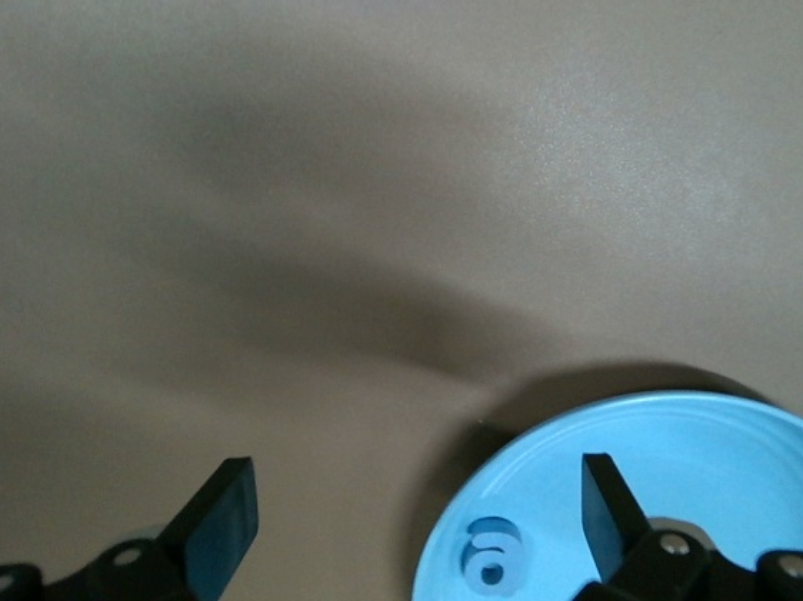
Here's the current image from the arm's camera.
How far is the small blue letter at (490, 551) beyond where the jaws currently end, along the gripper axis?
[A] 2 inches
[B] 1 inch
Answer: A
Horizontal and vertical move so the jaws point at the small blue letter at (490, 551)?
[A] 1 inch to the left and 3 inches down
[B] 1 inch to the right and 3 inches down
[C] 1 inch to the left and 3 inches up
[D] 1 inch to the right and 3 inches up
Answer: B
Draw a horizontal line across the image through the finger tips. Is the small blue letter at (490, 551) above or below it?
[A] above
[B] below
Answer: B
